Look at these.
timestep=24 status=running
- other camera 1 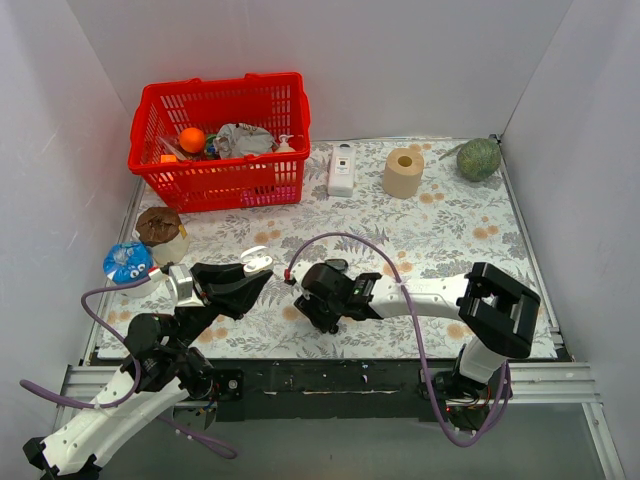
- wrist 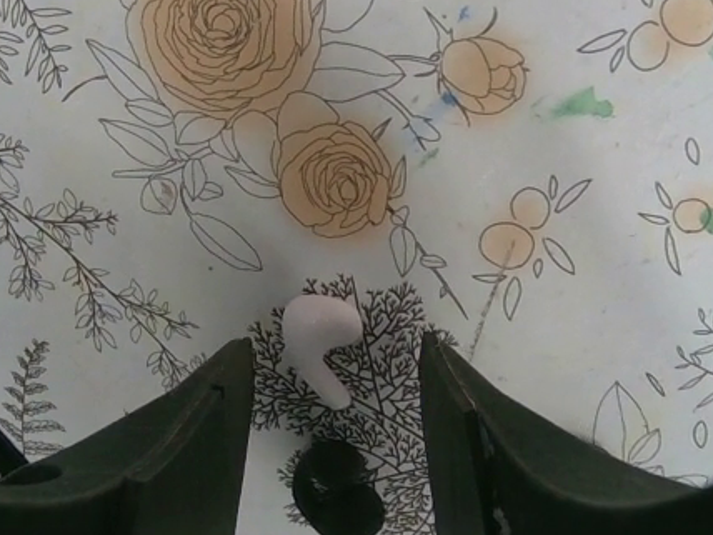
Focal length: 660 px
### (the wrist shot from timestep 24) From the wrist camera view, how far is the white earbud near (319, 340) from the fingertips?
Something like 0.6 in.

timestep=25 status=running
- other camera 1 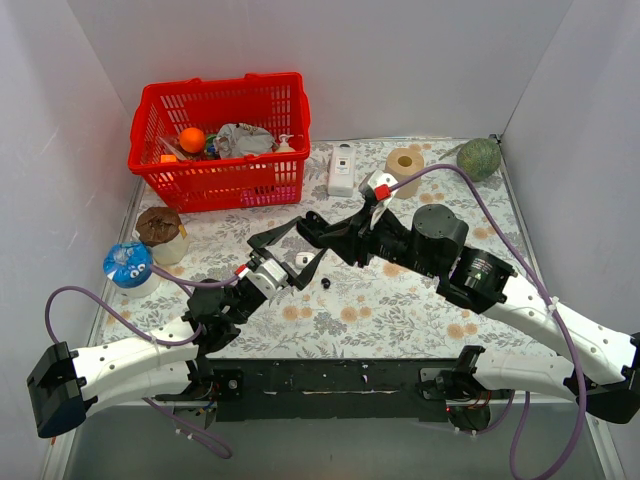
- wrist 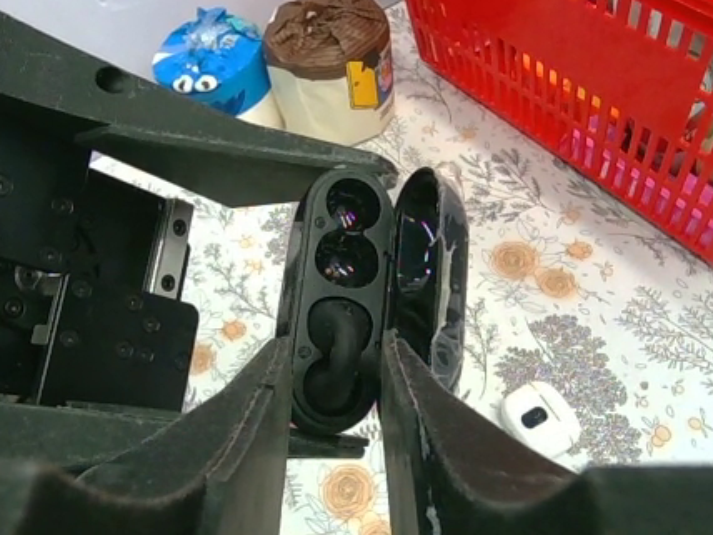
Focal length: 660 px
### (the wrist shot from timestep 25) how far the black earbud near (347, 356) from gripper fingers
Something like 0.2 in.

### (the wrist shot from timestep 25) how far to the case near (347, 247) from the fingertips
I'd put it at 1.2 in.

